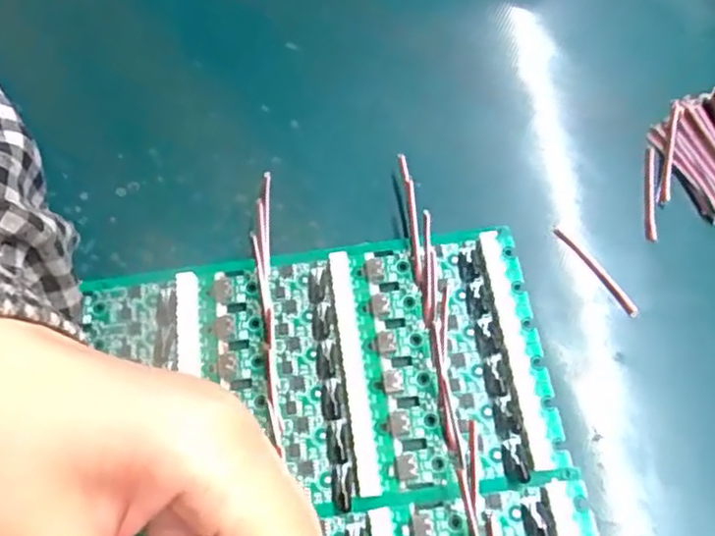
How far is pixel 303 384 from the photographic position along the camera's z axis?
25.3 centimetres

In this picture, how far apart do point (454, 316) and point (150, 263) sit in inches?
5.11

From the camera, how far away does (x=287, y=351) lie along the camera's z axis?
0.258m

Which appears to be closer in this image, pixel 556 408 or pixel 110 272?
pixel 556 408

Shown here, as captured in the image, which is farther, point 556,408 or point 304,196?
point 304,196

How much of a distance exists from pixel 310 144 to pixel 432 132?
0.058m

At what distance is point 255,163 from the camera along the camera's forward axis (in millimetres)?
298

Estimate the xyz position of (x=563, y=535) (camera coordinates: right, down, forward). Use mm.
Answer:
(71, 92, 224)

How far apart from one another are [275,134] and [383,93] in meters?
0.057

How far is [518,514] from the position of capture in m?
0.230

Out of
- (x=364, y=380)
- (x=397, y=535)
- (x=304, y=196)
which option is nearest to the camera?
(x=397, y=535)

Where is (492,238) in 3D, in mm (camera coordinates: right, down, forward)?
(56, -12, 270)

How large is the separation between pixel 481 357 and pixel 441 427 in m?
0.032

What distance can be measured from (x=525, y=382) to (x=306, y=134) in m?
0.148

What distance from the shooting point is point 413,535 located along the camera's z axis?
230 mm

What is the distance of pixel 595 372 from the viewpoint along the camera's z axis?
0.835 ft

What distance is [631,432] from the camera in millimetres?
247

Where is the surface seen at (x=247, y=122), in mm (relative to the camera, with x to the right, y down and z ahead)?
(-52, -70, 310)

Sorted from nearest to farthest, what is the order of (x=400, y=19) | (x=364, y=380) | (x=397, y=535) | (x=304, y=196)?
1. (x=397, y=535)
2. (x=364, y=380)
3. (x=304, y=196)
4. (x=400, y=19)

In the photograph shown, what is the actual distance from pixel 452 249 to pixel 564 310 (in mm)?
51

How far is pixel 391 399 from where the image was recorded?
0.250 m

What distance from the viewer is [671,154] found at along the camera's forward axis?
285mm

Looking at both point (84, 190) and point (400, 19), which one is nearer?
point (84, 190)
